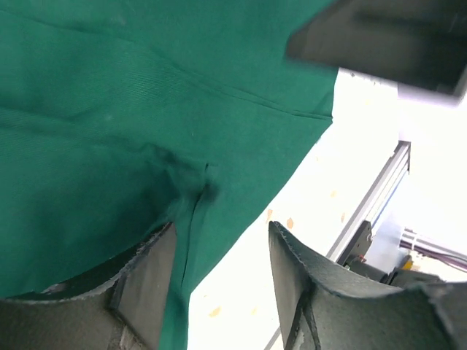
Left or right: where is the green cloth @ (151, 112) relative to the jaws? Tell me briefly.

Looks like left.

